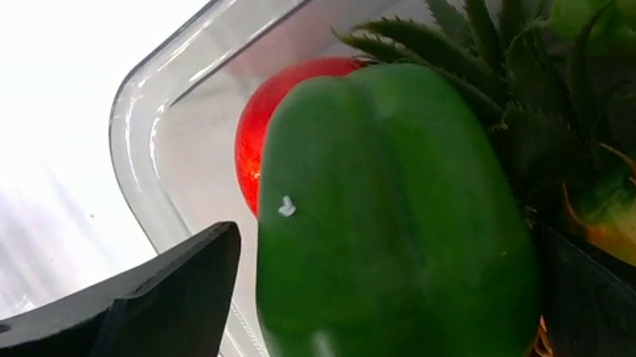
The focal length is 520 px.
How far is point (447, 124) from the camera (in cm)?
12.7
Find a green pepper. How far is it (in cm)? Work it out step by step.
Position in the image: (399, 275)
Endpoints: (257, 286), (518, 210)
Apparent span = √((518 − 257)² + (286 − 210)²) = 272 px
Physical span ≈ 6.5 cm
Distance = focal length × physical span ÷ apparent span = 520 × 6.5 ÷ 272 = 12.4 cm
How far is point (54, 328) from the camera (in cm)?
7.4
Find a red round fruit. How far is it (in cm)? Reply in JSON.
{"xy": [261, 106], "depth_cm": 18.9}
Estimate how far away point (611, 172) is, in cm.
13.9
